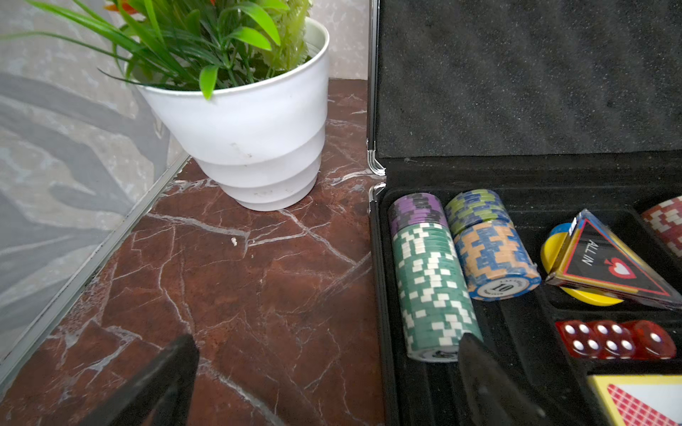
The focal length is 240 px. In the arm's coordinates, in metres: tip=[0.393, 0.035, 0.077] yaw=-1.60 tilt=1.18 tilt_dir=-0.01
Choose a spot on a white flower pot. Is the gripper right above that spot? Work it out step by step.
White flower pot: at (252, 135)
Going straight down, the gripper lands at: (343, 376)
Gap right in the picture ≈ -0.051 m
Gap up in the picture ≈ 0.102 m
Picture right, in the arm's axes = (cos(yaw), sin(yaw)) = (cos(-1.60), sin(-1.60)) = (-0.029, -1.000)
Picture up, in the arm's axes = (-sin(yaw), cos(yaw)) = (1.000, -0.029)
Move = gap right × picture right + gap up × picture up = -0.051 × (-0.029, -1.000) + 0.102 × (1.000, -0.029) = (0.103, 0.048) m
Target = tip + move = (0.393, 0.035) + (0.103, 0.048) = (0.496, 0.083) m
Length of the move = √(0.103² + 0.048²) = 0.114 m
Lined up (within 0.02 m)? 0.114 ≥ 0.02, so no
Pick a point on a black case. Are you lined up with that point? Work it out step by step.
Black case: at (526, 98)
Going straight down, the gripper lands at: (343, 376)
Gap right in the picture ≈ 0.140 m
Gap up in the picture ≈ 0.152 m
Picture right, in the arm's axes = (cos(yaw), sin(yaw)) = (cos(-1.60), sin(-1.60)) = (-0.029, -1.000)
Picture up, in the arm's axes = (-sin(yaw), cos(yaw)) = (1.000, -0.029)
Move = gap right × picture right + gap up × picture up = 0.140 × (-0.029, -1.000) + 0.152 × (1.000, -0.029) = (0.148, -0.144) m
Target = tip + move = (0.393, 0.035) + (0.148, -0.144) = (0.541, -0.109) m
Length of the move = √(0.148² + (-0.144)²) = 0.206 m
Lined up (within 0.02 m)? 0.206 ≥ 0.02, so no
